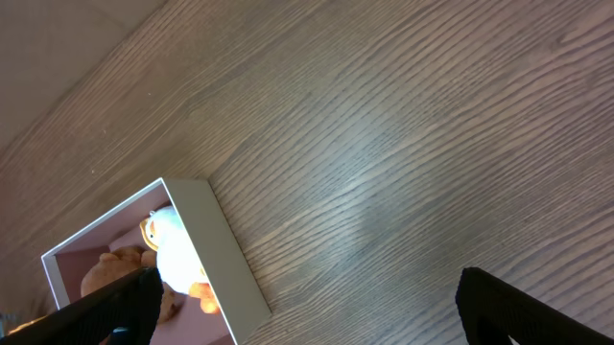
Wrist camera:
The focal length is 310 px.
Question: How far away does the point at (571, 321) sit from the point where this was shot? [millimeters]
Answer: 61

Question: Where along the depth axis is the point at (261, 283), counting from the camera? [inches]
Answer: 15.3

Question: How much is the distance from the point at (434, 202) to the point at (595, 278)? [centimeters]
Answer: 16.2

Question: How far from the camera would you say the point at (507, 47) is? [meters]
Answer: 0.336

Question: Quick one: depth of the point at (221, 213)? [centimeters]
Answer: 40.6

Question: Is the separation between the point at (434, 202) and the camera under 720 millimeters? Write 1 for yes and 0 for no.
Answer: 1

